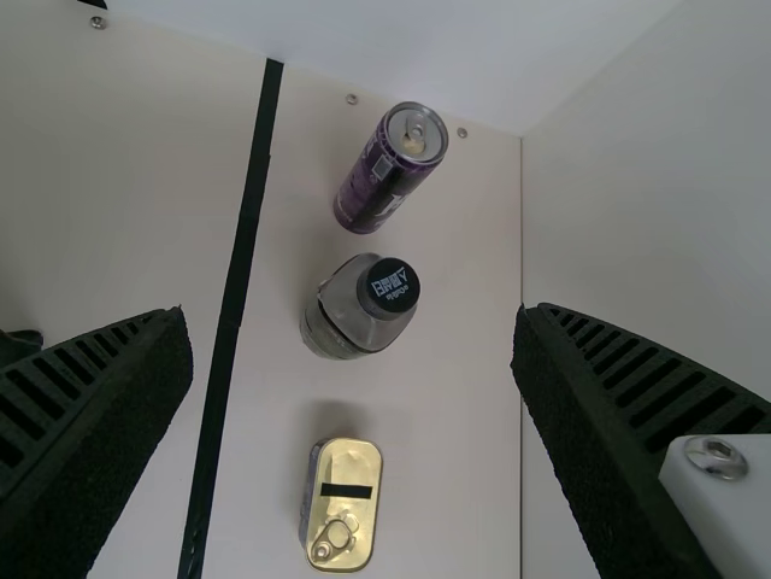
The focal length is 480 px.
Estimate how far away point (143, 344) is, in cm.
9.5
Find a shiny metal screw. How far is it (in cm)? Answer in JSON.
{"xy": [707, 452], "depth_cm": 6.1}
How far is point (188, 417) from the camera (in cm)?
39.7
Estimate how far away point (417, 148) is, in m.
0.363
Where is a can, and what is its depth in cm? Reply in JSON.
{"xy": [405, 150], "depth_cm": 36.0}
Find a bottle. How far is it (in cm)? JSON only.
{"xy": [359, 310], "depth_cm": 32.7}
